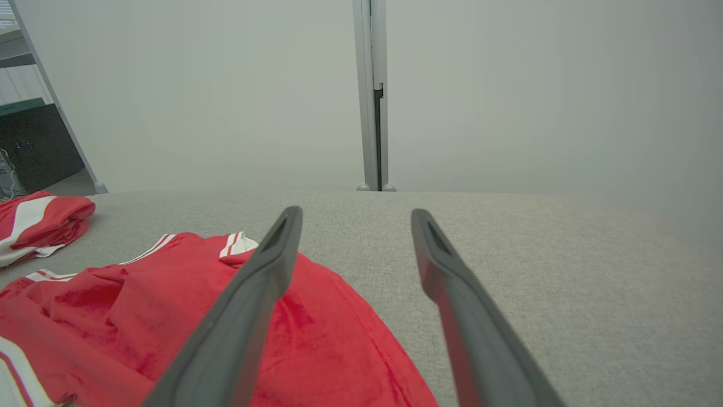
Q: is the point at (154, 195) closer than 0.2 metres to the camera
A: no
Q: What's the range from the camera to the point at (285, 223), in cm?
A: The depth is 9.5 centimetres.
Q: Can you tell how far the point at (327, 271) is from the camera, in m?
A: The point at (327, 271) sits about 0.250 metres away.
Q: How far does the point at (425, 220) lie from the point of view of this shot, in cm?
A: 9.8 centimetres or so.
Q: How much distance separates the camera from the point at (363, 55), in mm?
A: The camera is 602 millimetres from the point at (363, 55).
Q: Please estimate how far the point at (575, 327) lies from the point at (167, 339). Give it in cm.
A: approx 30.6 centimetres
